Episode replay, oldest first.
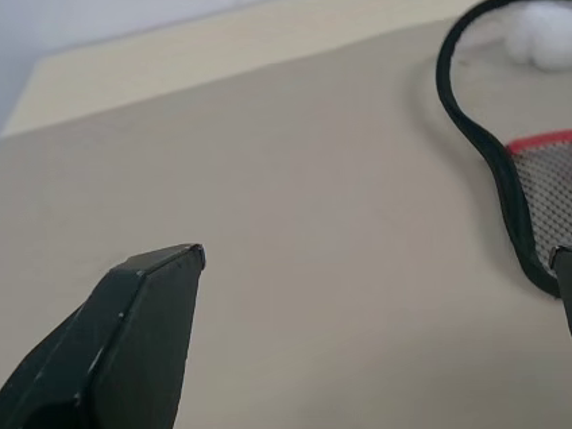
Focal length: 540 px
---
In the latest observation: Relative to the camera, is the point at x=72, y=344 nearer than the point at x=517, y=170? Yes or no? yes
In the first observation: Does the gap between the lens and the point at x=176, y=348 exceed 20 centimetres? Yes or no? no
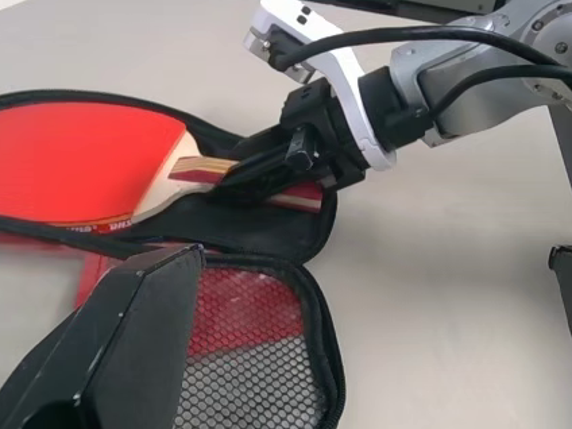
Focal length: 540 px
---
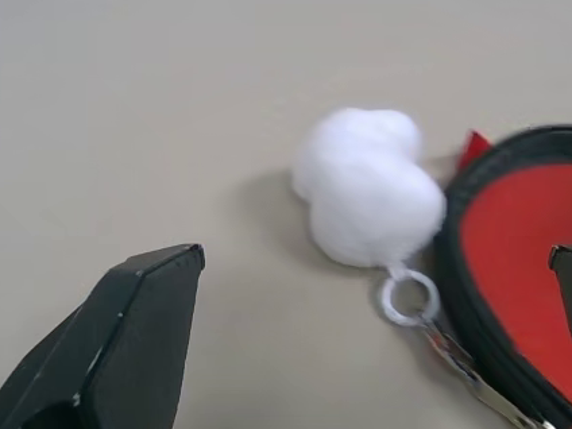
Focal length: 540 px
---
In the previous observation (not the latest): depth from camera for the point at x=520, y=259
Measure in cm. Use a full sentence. In camera coordinates, the point at x=520, y=259 has a depth of 33.3 centimetres.
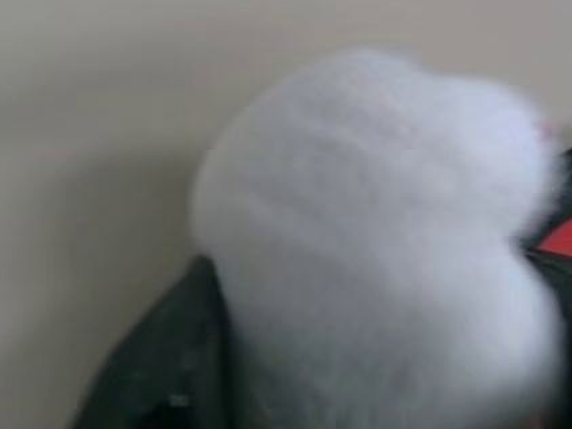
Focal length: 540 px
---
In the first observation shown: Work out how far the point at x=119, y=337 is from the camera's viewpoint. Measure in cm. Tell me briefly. The point at x=119, y=337 sits 6.7 centimetres from the camera.
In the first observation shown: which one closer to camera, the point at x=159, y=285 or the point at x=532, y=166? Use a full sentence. Measured from the camera, the closer of the point at x=159, y=285 and the point at x=532, y=166 is the point at x=159, y=285.
